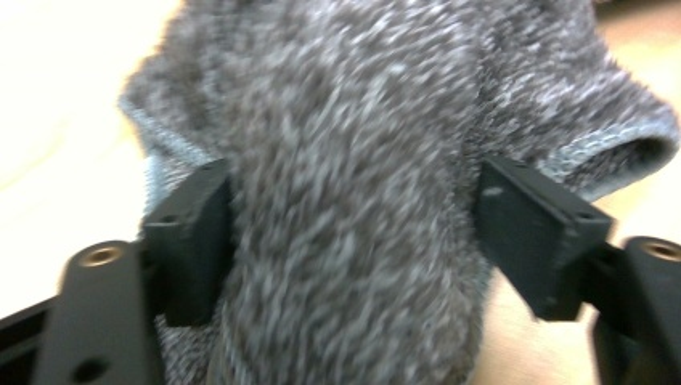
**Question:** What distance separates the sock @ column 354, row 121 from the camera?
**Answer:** about 8.7 cm

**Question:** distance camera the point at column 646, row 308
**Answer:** about 5.7 cm

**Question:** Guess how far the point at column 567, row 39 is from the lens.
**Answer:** about 11.8 cm

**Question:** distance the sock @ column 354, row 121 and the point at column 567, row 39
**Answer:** about 8.8 cm

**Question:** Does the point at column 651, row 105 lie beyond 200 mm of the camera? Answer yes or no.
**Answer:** no

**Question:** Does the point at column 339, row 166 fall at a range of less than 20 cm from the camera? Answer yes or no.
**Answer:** yes

